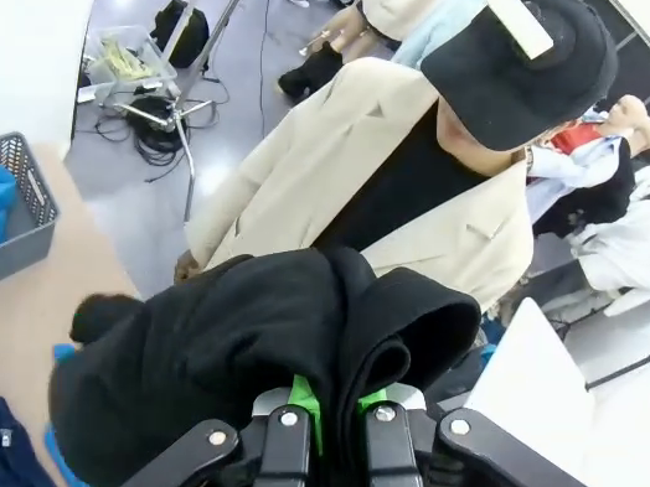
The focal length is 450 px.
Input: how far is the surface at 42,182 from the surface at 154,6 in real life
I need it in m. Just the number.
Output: 2.73
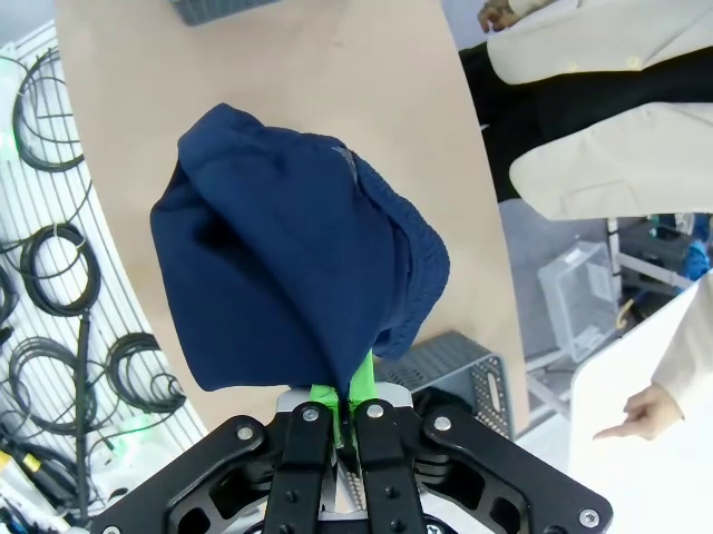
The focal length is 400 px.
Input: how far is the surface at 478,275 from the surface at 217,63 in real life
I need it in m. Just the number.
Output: 0.53
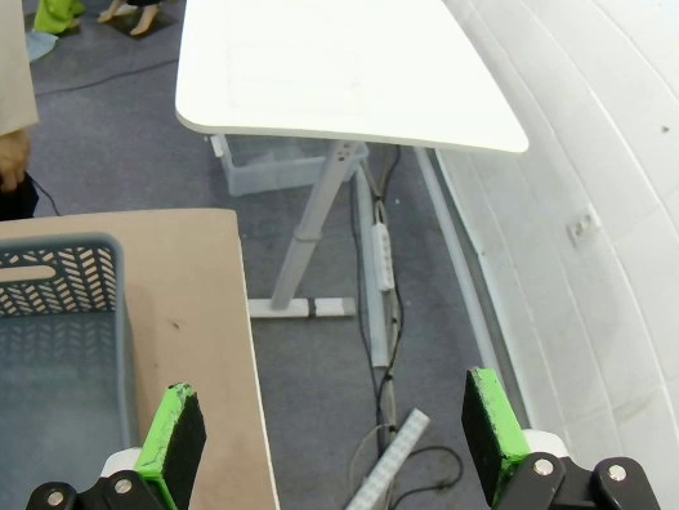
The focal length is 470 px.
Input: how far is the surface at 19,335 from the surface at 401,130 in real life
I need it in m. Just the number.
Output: 0.58
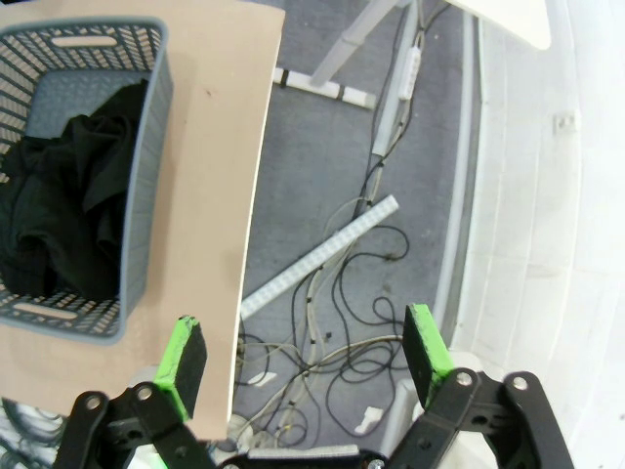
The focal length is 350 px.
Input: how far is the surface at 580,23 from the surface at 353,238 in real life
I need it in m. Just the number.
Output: 1.24
